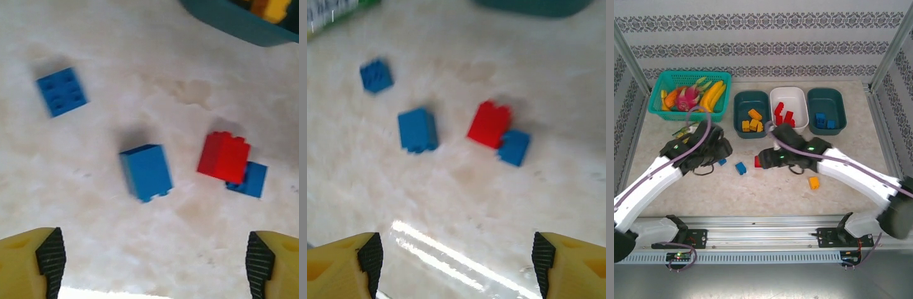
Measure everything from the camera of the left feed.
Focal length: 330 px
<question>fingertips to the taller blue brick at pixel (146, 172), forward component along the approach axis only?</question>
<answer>roughly 15.3 centimetres</answer>
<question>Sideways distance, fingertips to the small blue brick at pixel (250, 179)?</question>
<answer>right: 8.8 centimetres</answer>
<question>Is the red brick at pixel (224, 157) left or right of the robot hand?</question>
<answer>right</answer>
